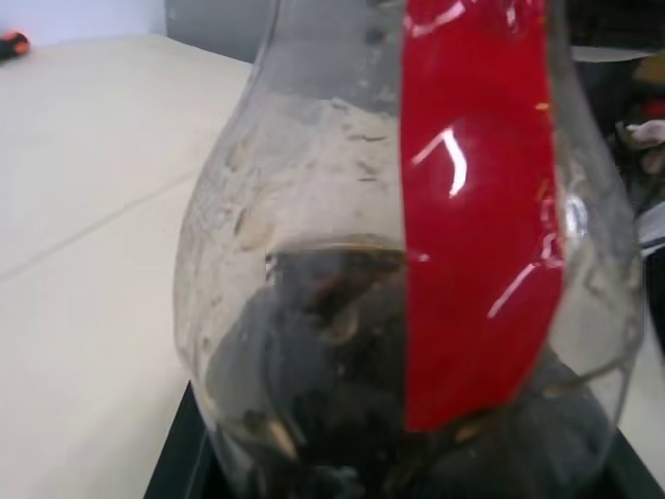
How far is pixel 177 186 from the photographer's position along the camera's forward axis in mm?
349

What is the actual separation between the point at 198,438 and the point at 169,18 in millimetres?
896

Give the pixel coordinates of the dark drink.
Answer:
(312, 374)

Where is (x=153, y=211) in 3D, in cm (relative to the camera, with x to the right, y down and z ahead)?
(-14.0, -3.1, 31.6)

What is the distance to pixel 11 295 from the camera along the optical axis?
0.229 metres

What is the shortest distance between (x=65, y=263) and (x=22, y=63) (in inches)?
16.96

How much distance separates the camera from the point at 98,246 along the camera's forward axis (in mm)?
275

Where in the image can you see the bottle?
[416,260]

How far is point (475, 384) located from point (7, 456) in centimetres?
19.2

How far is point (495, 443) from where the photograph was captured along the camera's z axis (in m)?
0.072

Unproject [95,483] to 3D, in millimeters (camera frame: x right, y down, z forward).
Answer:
(-97, 95, 163)

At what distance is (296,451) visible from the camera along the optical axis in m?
0.068

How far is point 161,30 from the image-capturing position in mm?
774

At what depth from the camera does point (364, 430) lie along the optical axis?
72mm

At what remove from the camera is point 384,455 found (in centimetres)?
6.8

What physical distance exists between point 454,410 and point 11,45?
2.194 feet
